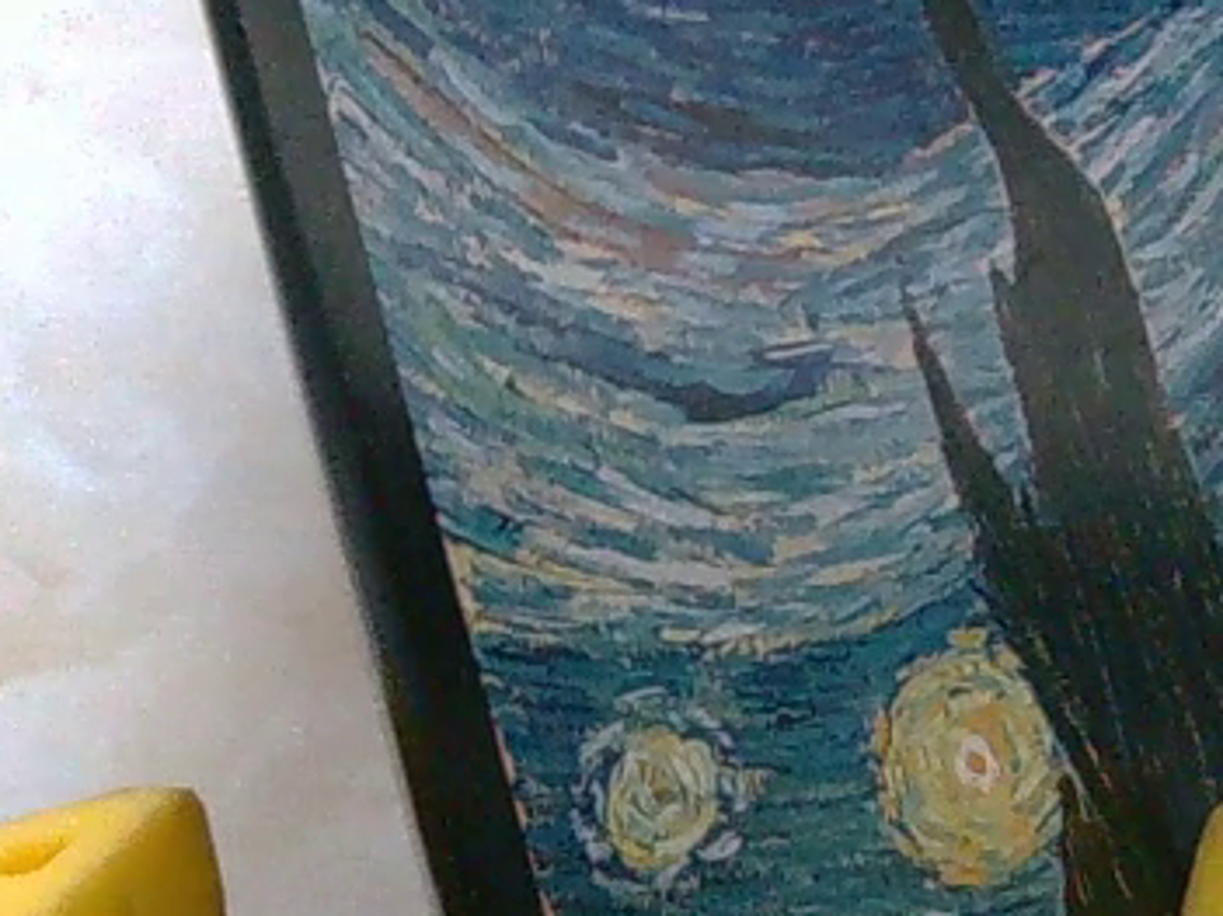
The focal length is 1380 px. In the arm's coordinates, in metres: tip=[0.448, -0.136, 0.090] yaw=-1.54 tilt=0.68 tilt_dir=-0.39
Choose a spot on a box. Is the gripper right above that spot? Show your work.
Box: pixel (757, 322)
Going straight down, the gripper lands at: (710, 866)
Gap right in the picture ≈ 0.000 m
Gap up in the picture ≈ 0.037 m
Picture right, in the arm's axes = (cos(yaw), sin(yaw)) = (cos(-1.54), sin(-1.54)) = (0.031, -1.000)
Picture up, in the arm's axes = (-sin(yaw), cos(yaw)) = (1.000, 0.031)
Move = gap right × picture right + gap up × picture up = 0.000 × (0.031, -1.000) + 0.037 × (1.000, 0.031) = (0.037, 0.001) m
New position = tip + move = (0.448, -0.136) + (0.037, 0.001) = (0.485, -0.135) m
Length of the move = √(0.037² + 0.001²) = 0.037 m
Lined up (within 0.02 m)? 0.037 ≥ 0.02, so no
